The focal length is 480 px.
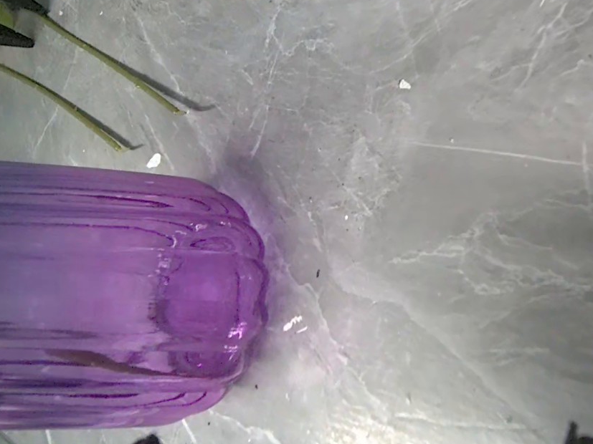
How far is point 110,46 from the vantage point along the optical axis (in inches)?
14.63

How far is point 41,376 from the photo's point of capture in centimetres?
18.0

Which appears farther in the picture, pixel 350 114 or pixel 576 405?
pixel 350 114

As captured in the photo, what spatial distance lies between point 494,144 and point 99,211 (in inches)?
6.07

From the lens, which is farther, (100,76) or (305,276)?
(100,76)

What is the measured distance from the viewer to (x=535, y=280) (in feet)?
0.528

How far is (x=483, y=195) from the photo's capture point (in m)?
0.176

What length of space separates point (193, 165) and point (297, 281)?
0.103 metres

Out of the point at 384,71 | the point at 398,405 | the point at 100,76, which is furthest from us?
the point at 100,76

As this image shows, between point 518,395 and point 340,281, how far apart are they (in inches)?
3.25

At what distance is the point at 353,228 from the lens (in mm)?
212

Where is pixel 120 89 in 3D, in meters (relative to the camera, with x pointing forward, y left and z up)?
(0.352, 0.122, 0.089)

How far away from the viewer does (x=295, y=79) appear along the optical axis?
246mm

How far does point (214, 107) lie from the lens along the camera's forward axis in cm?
28.4

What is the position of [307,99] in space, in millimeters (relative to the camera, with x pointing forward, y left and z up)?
(240, -7, 58)

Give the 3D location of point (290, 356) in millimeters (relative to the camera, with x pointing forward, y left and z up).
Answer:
(224, 1, -56)

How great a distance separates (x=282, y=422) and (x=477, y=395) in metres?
0.091

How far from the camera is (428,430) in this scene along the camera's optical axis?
0.179 metres

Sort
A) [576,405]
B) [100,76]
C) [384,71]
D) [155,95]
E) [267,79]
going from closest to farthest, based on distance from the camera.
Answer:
[576,405]
[384,71]
[267,79]
[155,95]
[100,76]

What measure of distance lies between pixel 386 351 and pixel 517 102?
10.4 centimetres

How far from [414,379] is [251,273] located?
0.084 meters

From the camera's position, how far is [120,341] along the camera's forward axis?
0.628 feet

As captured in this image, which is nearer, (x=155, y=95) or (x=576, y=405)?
(x=576, y=405)
